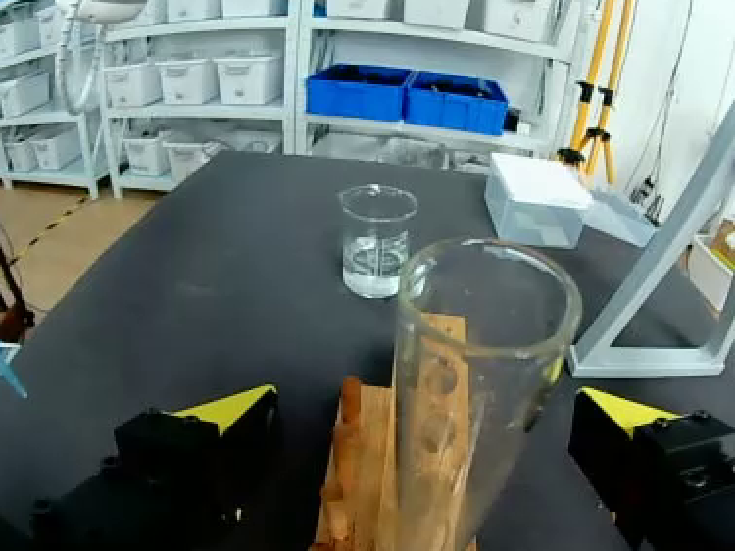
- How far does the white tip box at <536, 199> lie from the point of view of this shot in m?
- 0.42 m
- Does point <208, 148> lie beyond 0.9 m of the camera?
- yep
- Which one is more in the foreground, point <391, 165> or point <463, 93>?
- point <391, 165>
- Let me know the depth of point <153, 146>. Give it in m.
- 1.95 m
